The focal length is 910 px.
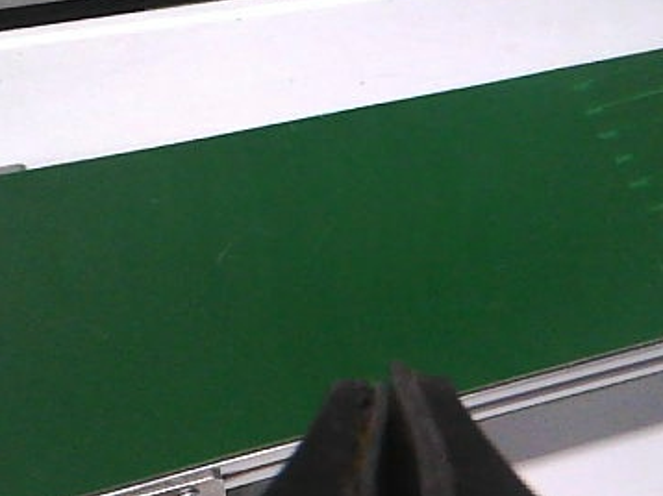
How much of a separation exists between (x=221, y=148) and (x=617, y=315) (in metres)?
0.18

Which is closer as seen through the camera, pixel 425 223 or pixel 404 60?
pixel 425 223

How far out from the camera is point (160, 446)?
309 millimetres

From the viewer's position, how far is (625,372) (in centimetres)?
33.2

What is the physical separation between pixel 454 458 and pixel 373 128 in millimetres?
310

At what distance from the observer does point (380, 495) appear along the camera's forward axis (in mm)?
101

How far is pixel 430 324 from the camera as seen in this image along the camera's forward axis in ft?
1.10

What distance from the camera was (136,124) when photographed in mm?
498

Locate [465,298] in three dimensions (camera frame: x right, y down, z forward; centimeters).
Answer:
(5.1, 1.9, 34.1)

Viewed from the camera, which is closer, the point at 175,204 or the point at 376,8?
the point at 175,204

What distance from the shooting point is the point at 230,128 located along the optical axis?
49.5 centimetres

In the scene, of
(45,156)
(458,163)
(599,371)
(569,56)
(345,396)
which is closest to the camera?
(345,396)

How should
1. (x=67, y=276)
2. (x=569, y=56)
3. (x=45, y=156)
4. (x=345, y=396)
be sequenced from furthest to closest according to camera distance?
1. (x=569, y=56)
2. (x=45, y=156)
3. (x=67, y=276)
4. (x=345, y=396)

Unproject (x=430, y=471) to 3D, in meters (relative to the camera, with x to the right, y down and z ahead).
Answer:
(0.010, 0.023, 0.093)

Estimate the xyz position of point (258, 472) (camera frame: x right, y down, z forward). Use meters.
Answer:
(-0.024, 0.076, 0.310)

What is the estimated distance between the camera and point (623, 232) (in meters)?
0.36

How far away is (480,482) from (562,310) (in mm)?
257

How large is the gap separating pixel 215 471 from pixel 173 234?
0.10m

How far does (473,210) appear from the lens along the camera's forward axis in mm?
366

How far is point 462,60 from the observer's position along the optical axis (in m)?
0.53

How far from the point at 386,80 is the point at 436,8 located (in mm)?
73

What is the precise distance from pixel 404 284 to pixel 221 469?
9.6 cm

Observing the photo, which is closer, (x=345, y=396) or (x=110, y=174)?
(x=345, y=396)
